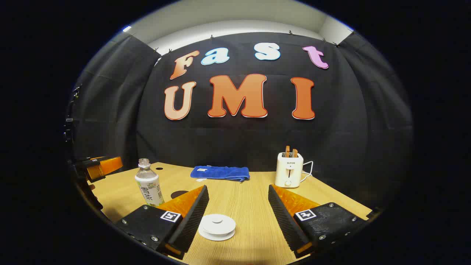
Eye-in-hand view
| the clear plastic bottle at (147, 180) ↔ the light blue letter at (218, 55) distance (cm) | 97 |
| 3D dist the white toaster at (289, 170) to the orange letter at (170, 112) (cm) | 84 |
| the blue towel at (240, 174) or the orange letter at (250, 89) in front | blue towel |
